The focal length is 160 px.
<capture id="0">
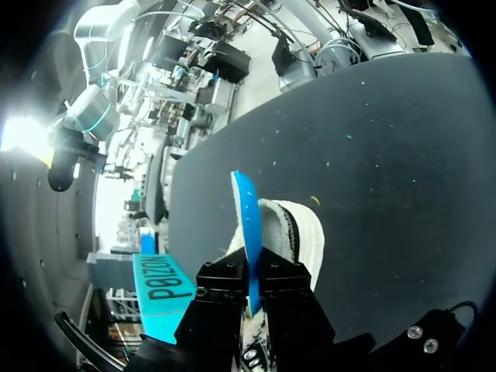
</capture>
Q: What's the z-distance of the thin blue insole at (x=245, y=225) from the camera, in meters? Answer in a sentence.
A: The z-distance from the camera to the thin blue insole at (x=245, y=225) is 0.097m.
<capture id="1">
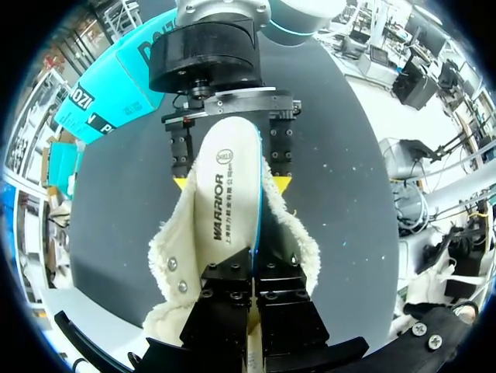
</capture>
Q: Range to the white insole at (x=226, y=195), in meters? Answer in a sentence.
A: The scene depth at the white insole at (x=226, y=195) is 0.118m.
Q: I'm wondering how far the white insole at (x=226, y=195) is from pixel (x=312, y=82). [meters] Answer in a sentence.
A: Taking depth into account, pixel (x=312, y=82) and the white insole at (x=226, y=195) are 0.266m apart.
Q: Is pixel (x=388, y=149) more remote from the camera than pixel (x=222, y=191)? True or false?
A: true
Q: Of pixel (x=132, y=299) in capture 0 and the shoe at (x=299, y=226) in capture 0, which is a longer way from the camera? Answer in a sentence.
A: Measured from the camera, the farther of pixel (x=132, y=299) in capture 0 and the shoe at (x=299, y=226) in capture 0 is pixel (x=132, y=299) in capture 0.
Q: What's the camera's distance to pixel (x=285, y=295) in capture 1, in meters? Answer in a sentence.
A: Measured from the camera, pixel (x=285, y=295) in capture 1 is 0.066m away.
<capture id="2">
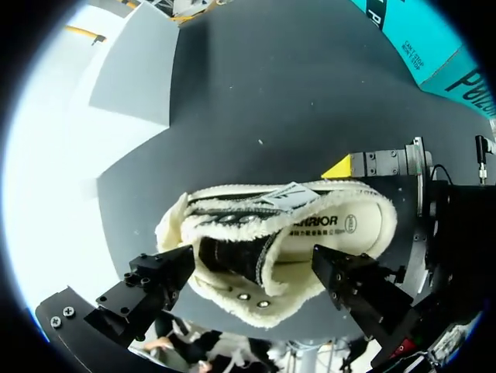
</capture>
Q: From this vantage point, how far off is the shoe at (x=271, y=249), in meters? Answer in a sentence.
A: The shoe at (x=271, y=249) is at a depth of 0.103m.
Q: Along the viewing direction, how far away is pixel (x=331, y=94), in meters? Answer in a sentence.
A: The photo places pixel (x=331, y=94) at a depth of 0.149m.
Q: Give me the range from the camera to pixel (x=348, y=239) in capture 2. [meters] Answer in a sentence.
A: Pixel (x=348, y=239) in capture 2 lies at roughly 0.131m from the camera.
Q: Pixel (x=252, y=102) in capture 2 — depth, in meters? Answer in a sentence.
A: The photo places pixel (x=252, y=102) in capture 2 at a depth of 0.177m.
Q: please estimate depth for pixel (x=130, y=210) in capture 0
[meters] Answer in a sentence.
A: The camera is separated from pixel (x=130, y=210) in capture 0 by 3.602m.
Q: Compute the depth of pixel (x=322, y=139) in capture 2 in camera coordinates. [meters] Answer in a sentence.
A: Seen from the camera, pixel (x=322, y=139) in capture 2 lies at a depth of 0.158m.
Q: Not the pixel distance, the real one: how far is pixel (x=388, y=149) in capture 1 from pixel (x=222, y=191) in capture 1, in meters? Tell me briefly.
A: Straight-line distance, pixel (x=388, y=149) in capture 1 to pixel (x=222, y=191) in capture 1: 0.970m.
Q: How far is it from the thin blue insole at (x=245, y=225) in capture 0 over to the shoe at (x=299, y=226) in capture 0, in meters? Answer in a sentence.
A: The thin blue insole at (x=245, y=225) in capture 0 and the shoe at (x=299, y=226) in capture 0 sit about 0.043m from each other.
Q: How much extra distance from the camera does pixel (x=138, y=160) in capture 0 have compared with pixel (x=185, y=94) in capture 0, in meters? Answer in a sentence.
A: Taking pixel (x=185, y=94) in capture 0 as the reference, pixel (x=138, y=160) in capture 0 is farther away by 1.470m.
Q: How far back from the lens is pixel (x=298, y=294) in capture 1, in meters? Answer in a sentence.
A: From the lens, pixel (x=298, y=294) in capture 1 is about 0.065m away.
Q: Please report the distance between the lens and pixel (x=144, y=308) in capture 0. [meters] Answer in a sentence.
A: Pixel (x=144, y=308) in capture 0 lies at roughly 0.193m from the camera.
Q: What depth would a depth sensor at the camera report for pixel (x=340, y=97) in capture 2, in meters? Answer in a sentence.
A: From where the picture was taken, pixel (x=340, y=97) in capture 2 is about 0.146m away.
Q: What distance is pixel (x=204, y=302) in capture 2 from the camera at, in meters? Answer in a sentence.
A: The distance from the camera to pixel (x=204, y=302) in capture 2 comes out to 0.226m.
